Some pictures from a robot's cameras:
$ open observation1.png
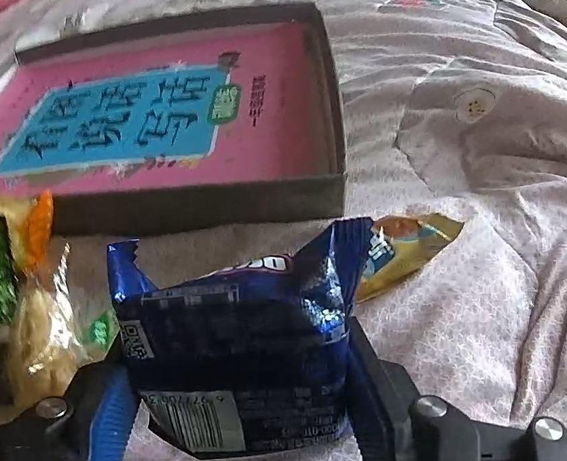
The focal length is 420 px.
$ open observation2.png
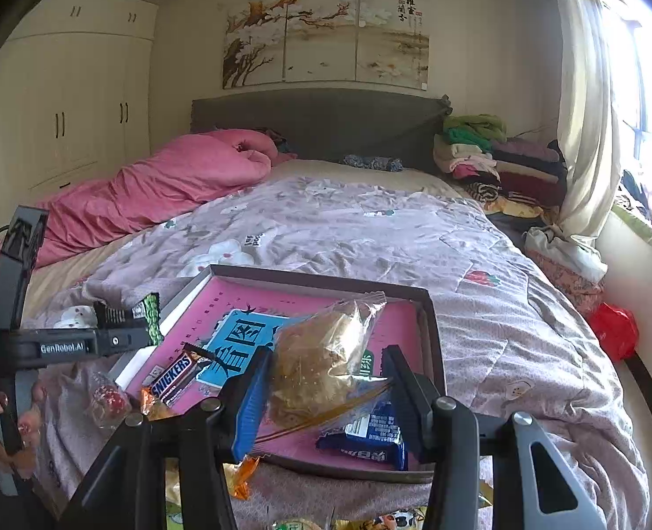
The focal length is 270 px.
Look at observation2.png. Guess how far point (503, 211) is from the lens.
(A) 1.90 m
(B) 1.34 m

B

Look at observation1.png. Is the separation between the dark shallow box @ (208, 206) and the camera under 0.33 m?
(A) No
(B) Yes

B

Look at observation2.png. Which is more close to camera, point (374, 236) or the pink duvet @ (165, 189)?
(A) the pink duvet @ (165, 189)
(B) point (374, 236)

B

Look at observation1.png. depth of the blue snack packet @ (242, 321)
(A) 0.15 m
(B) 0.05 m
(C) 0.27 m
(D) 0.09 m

D

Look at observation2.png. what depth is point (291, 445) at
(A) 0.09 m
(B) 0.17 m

B

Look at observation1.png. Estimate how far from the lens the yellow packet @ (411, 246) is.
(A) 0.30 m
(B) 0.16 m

B

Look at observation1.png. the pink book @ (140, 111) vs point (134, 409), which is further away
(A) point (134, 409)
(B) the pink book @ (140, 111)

B

